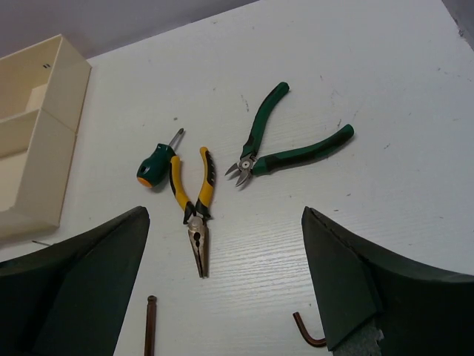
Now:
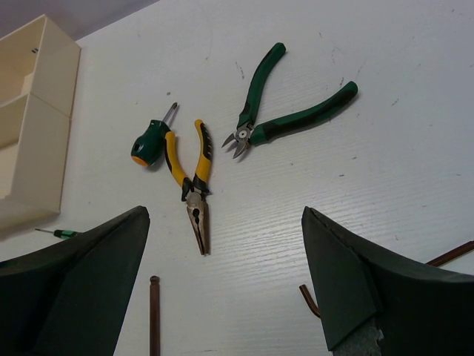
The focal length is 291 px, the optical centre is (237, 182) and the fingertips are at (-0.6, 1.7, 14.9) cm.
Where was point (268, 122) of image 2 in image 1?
[270, 155]
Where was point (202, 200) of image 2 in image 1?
[203, 224]
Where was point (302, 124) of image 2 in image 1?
[302, 160]
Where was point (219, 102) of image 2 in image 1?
[224, 132]
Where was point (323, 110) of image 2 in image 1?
[321, 149]
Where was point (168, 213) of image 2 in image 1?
[169, 234]
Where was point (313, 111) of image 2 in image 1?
[313, 149]
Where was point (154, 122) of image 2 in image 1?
[161, 146]
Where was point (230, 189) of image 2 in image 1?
[231, 215]
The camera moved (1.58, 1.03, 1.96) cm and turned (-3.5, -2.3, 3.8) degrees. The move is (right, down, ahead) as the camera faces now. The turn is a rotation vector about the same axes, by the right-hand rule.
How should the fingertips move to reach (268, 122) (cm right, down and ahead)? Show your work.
In image 1: (270, 155)
Lens distortion: small
Without the rotation = (270, 155) rotated by (3.5, 2.3, -3.8) degrees = (280, 134)
Shift in x = 280 − 268 = 12 px
Pixels from centre = 280 − 237 = 43 px
Depth = (focal length × move right − pixels from centre × move ahead) ÷ shift = (291 × 1.58 − 43 × 1.96) ÷ 12 = (459.78 − 84.28) ÷ 12 = 375.5 ÷ 12 = 31.3 cm
Right of the camera = (x − centre x) × depth ÷ focal length = (268 − 237) × 31.3 ÷ 291 = 3.3 cm
Down from the camera = (y − centre y) × depth ÷ focal length = (122 − 182) × 31.3 ÷ 291 = -6.5 cm
Offset = (right, down, depth) − fingertips = (3.3, -6.5, 31.3) − (-0.6, 1.7, 14.9) = (3.9, -8.2, 16.4) cm
If I closed now, would that point be between the fingertips? no
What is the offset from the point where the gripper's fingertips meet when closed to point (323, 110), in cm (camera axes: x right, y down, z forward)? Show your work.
In image 1: (321, 149)
Lens distortion: small
Without the rotation = (321, 149) rotated by (3.5, 2.3, -3.8) degrees = (332, 124)
Shift in y = 124 − 110 = 14 px
Pixels from centre = 124 − 182 = -58 px
Depth = (focal length × move down − pixels from centre × move ahead) ÷ shift = (291 × 1.03 − (-58) × 1.96) ÷ 14 = (299.73 − (-113.68)) ÷ 14 = 413.41 ÷ 14 = 29.5 cm
Right of the camera = (x − centre x) × depth ÷ focal length = (323 − 237) × 29.5 ÷ 291 = 8.7 cm
Down from the camera = (y − centre y) × depth ÷ focal length = (110 − 182) × 29.5 ÷ 291 = -7.3 cm
Offset = (right, down, depth) − fingertips = (8.7, -7.3, 29.5) − (-0.6, 1.7, 14.9) = (9.3, -9.0, 14.6) cm
If I closed now, would that point be between the fingertips? no
